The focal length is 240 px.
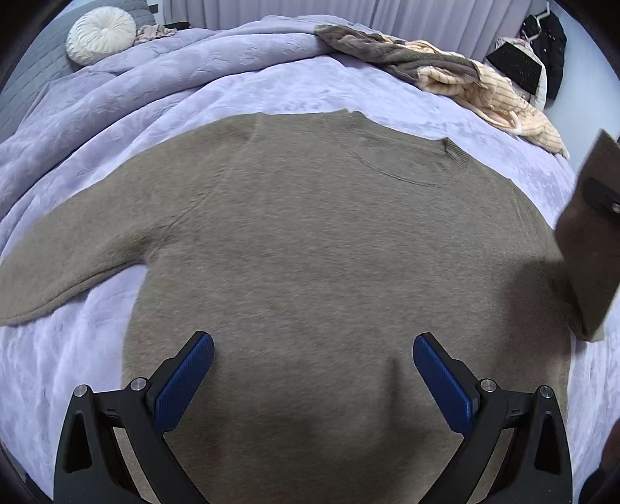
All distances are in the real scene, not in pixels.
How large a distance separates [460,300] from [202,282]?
0.637ft

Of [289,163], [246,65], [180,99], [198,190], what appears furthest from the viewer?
[246,65]

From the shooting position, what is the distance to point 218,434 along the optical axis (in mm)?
106

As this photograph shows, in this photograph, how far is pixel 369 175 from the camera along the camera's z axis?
8.64 inches

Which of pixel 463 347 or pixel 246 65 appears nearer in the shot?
pixel 463 347

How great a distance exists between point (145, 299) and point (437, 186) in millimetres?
289

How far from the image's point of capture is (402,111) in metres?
0.29

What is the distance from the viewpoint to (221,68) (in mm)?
294

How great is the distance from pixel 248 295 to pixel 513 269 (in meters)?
0.26

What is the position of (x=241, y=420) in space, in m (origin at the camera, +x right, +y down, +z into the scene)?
(-0.040, 0.089, 0.112)

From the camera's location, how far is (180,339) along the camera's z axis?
131 mm

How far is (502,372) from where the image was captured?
0.427 ft

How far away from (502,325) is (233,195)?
0.834 ft

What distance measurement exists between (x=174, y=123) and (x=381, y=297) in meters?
0.32

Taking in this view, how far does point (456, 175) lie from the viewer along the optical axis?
0.760ft

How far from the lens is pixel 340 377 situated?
129 mm

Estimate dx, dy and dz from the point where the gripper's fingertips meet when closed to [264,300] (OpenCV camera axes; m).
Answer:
(-0.031, -0.012, 0.022)

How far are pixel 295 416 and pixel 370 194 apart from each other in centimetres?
18.7

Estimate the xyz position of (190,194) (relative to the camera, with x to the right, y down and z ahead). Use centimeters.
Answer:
(-10.2, -5.9, 17.6)

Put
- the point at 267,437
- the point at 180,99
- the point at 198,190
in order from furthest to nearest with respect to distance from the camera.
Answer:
the point at 180,99, the point at 198,190, the point at 267,437

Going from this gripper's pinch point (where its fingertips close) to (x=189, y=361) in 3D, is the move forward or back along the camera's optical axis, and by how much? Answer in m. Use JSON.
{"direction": "back", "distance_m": 0.044}

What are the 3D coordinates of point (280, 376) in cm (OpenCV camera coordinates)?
(-1.8, 6.4, 12.7)

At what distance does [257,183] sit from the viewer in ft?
0.63

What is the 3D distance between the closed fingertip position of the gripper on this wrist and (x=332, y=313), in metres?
0.03

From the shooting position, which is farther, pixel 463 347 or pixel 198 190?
pixel 198 190

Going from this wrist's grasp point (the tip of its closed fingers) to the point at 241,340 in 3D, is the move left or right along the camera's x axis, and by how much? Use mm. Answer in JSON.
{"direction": "left", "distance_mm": 43}

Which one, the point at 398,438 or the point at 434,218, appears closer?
the point at 398,438
